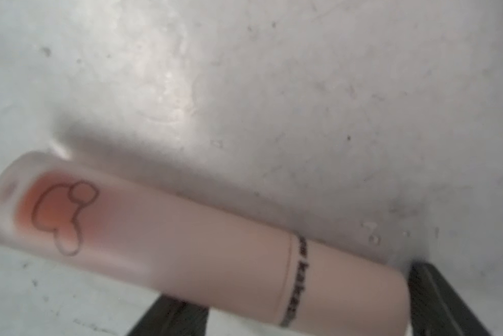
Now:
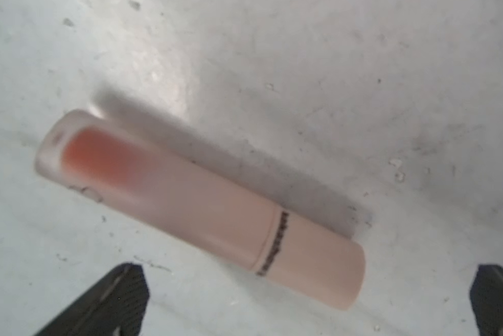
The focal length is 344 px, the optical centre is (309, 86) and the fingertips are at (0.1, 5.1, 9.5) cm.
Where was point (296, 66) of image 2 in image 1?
[248, 121]
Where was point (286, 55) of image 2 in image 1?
[235, 109]
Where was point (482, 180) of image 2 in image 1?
[469, 242]
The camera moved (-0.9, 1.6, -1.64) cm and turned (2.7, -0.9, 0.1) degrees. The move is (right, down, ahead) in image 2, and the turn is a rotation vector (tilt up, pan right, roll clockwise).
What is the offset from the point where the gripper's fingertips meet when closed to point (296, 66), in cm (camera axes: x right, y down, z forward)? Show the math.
Same point in image 1: (248, 121)
Lens distortion: small
With the camera's turn undone = (248, 121) rotated by (-2.7, 0.9, -0.1) degrees = (253, 137)
Parallax in y = 137 - 66 = 71 px
Pixels from centre = 137 - 86 = 51 px
Depth = (focal length × move down - pixels from centre × move ahead) / parallax = (344 × 1.6 - 51 × (-1.64)) / 71 = (550.4 - (-83.64)) / 71 = 634.04 / 71 = 8.9 cm
Right of the camera = (x - centre x) × depth / focal length = (296 - 309) × 8.9 / 344 = -0.3 cm
Down from the camera = (y - centre y) × depth / focal length = (66 - 86) × 8.9 / 344 = -0.5 cm
From the fingertips = (right, down, depth) - fingertips = (-0.3, -0.5, 8.9) - (0.1, 5.1, 9.5) = (-0.4, -5.6, -0.6) cm
Is that point where the fingertips would close? no
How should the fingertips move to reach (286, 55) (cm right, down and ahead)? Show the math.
Same point in image 1: (235, 109)
Lens distortion: small
With the camera's turn undone = (235, 109) rotated by (-2.7, 0.9, -0.1) degrees = (240, 125)
Parallax in y = 125 - 55 = 70 px
Pixels from centre = 125 - 86 = 39 px
Depth = (focal length × move down - pixels from centre × move ahead) / parallax = (344 × 1.6 - 39 × (-1.64)) / 70 = (550.4 - (-63.96)) / 70 = 614.36 / 70 = 8.8 cm
Right of the camera = (x - centre x) × depth / focal length = (286 - 309) × 8.8 / 344 = -0.6 cm
Down from the camera = (y - centre y) × depth / focal length = (55 - 86) × 8.8 / 344 = -0.8 cm
From the fingertips = (right, down, depth) - fingertips = (-0.6, -0.8, 8.8) - (0.1, 5.1, 9.5) = (-0.7, -5.9, -0.7) cm
Is that point where the fingertips would close? no
